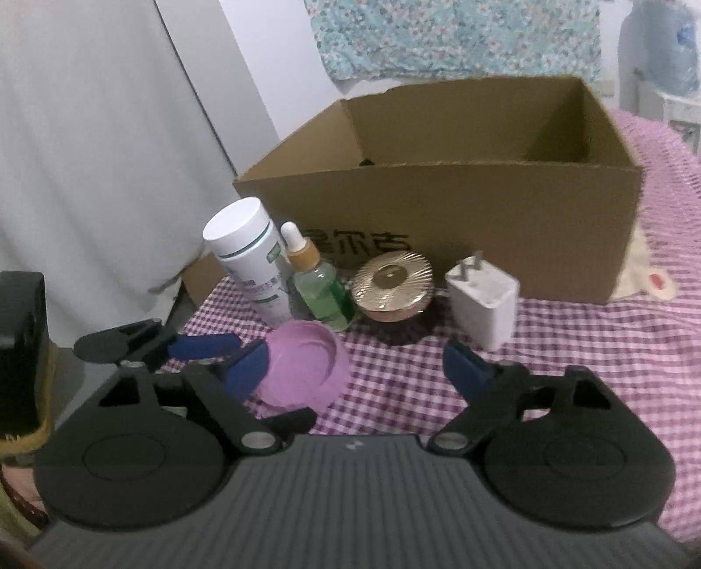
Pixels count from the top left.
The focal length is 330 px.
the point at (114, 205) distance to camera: 93.0 centimeters
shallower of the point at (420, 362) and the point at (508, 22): the point at (420, 362)
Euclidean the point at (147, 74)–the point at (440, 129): 117.1 centimeters
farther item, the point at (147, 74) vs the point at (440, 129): the point at (147, 74)
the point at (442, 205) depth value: 21.3 centimeters
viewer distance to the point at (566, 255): 19.1 centimeters
